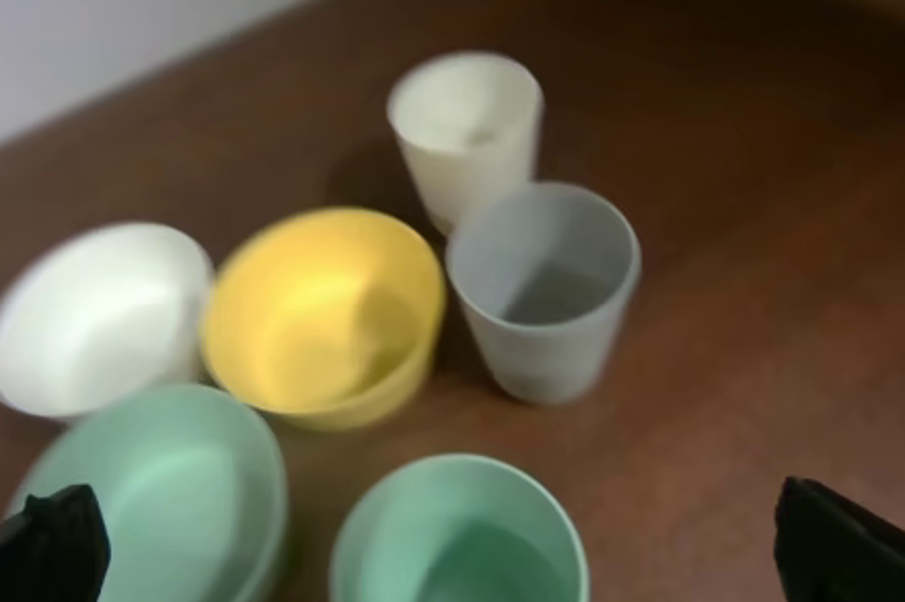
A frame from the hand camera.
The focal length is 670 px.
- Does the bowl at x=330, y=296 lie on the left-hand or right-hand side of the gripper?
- Left
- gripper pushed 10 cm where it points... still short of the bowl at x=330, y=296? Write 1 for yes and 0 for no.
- 1
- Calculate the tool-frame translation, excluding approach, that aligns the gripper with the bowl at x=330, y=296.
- Left 5.4 cm; down 9.6 cm
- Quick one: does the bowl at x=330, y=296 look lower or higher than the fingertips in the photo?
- Higher
